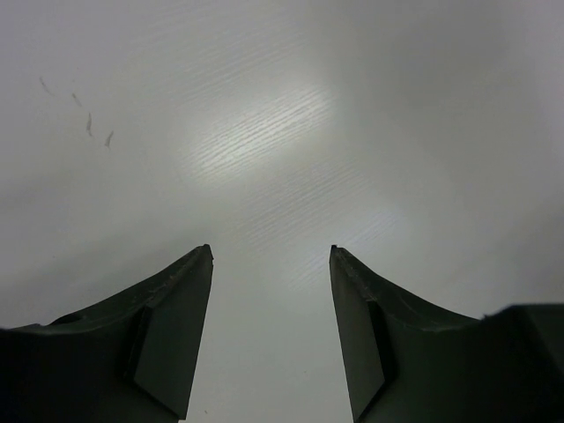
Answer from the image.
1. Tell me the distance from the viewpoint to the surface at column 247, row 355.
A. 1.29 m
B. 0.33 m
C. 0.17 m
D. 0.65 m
B.
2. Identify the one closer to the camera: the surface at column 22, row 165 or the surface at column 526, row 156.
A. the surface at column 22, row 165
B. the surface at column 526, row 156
A.
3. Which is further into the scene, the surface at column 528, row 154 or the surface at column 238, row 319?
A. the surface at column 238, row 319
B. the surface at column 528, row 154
B.
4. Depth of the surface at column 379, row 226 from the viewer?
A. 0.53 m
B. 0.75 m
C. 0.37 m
C.
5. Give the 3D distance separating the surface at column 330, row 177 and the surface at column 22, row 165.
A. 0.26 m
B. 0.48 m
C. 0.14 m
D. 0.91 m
A.
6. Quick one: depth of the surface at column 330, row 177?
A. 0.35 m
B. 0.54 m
A.
